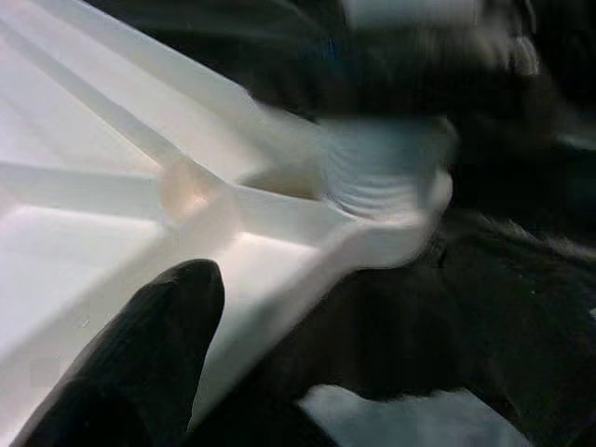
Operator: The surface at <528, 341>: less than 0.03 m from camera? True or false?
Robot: False.
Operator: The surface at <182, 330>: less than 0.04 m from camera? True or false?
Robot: False.
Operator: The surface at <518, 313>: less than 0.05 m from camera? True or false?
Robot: False.
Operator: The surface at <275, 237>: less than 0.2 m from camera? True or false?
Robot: True.
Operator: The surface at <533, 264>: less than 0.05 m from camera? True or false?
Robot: False.
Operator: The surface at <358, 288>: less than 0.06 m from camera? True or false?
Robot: False.
